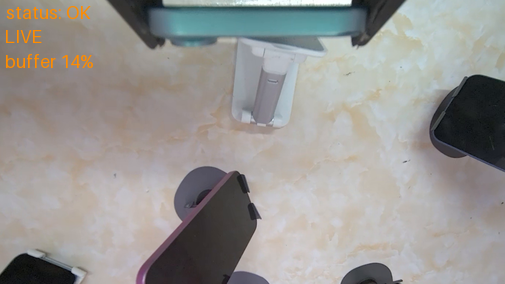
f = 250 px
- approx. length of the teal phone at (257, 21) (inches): 3
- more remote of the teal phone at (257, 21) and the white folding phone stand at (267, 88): white folding phone stand
